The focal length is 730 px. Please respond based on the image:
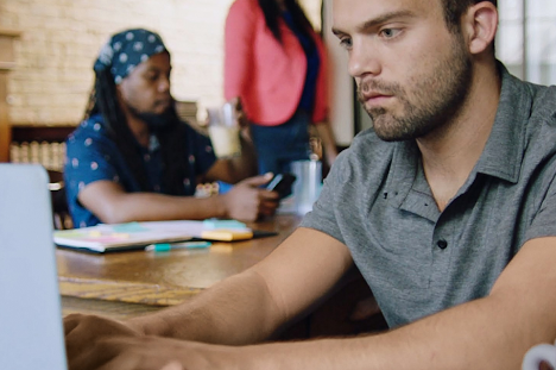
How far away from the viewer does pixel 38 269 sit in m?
0.47

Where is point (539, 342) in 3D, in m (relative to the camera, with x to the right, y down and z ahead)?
(0.26, 0.16, 0.71)

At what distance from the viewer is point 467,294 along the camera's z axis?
39.5 inches

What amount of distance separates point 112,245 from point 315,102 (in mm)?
1731

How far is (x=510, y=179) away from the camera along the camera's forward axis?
38.5 inches

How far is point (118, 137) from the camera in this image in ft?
7.39

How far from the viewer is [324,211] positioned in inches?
46.7

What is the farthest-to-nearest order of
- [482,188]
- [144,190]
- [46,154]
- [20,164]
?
[46,154], [144,190], [482,188], [20,164]

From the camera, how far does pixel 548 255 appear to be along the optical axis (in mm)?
790

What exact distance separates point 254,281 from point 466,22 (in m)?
0.51

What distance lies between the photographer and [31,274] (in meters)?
0.48

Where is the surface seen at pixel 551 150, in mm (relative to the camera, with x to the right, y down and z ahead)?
(361, -45, 951)

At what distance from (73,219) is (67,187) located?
98 mm

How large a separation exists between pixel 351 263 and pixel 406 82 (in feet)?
1.00

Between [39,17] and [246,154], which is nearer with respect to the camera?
[246,154]

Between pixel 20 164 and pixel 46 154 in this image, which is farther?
pixel 46 154

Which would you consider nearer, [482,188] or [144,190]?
[482,188]

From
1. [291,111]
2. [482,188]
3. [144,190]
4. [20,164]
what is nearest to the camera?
[20,164]

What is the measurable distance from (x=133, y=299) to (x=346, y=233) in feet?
1.11

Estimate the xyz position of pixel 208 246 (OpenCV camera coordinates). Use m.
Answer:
(-0.14, 0.12, 1.45)

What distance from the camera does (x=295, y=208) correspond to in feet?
6.67

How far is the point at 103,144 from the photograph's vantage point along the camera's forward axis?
2187mm

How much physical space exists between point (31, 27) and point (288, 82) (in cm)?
281
